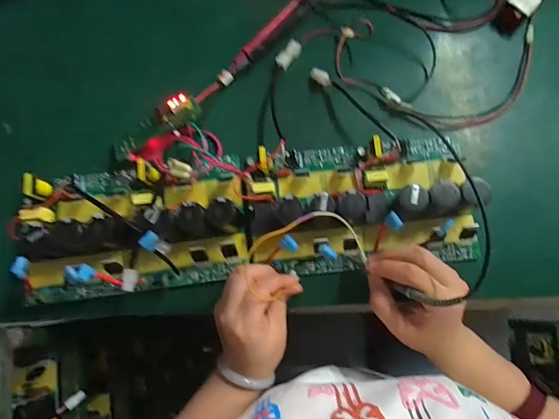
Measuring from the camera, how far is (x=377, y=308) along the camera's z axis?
33.1cm

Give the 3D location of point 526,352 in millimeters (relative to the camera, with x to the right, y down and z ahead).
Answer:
(555, 320, 790)

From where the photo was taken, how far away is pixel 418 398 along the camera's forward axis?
0.925 feet

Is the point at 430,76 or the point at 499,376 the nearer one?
the point at 499,376

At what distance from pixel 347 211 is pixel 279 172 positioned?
99mm

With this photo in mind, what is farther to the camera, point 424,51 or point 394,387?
point 424,51

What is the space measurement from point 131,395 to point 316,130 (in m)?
0.523

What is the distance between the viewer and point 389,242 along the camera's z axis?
1.288 ft

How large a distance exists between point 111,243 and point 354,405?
0.271m

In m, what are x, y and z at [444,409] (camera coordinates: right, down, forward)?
(0.126, 0.153, 0.272)

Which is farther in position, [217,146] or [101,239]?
[217,146]

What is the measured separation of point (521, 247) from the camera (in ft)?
1.766

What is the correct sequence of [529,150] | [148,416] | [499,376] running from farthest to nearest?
[148,416]
[529,150]
[499,376]

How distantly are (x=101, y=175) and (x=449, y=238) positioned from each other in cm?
39.8

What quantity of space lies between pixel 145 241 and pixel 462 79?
0.396m

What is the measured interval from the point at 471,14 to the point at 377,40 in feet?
0.390

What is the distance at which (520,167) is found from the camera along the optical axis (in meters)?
0.515

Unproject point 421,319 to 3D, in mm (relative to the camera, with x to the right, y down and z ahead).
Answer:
(129, 99, 323)

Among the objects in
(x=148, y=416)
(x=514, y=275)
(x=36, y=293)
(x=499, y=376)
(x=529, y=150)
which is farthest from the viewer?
(x=148, y=416)

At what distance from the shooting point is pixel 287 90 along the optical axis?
438 millimetres

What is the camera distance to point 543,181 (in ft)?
1.581

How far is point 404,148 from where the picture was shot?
0.398 metres

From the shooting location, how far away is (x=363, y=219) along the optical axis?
379mm
